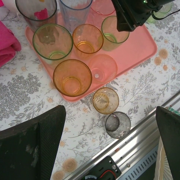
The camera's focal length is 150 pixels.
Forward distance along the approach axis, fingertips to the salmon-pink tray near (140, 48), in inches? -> Depth-wise, along the approach, the salmon-pink tray near (140, 48) lies in front of the fingers by 14.8 in.
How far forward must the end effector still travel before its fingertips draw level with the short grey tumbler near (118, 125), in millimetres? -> The fingertips would draw level with the short grey tumbler near (118, 125) after a forward move of 129 mm.
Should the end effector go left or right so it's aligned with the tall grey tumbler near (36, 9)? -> To grasp the tall grey tumbler near (36, 9), the jaws have to slide left.
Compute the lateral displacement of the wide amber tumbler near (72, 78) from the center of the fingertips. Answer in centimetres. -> The horizontal offset in the image from the tool tip to the wide amber tumbler near (72, 78) is 11.6 cm left.
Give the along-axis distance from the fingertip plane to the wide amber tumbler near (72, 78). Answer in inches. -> Along where the gripper points, the separation between its tips and the wide amber tumbler near (72, 78) is 9.2 in.
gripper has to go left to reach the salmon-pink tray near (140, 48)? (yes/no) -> no
